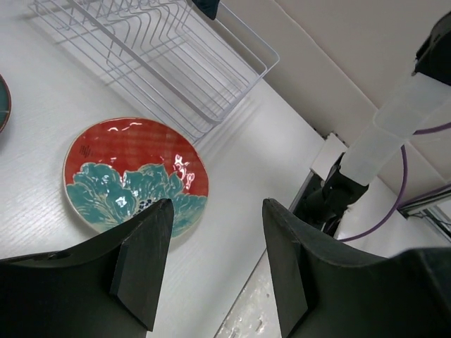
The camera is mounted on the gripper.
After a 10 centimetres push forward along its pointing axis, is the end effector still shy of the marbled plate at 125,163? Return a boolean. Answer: true
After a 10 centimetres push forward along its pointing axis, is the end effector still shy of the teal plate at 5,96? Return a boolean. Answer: true
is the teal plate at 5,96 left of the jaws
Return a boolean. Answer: true
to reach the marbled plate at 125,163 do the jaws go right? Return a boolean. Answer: false
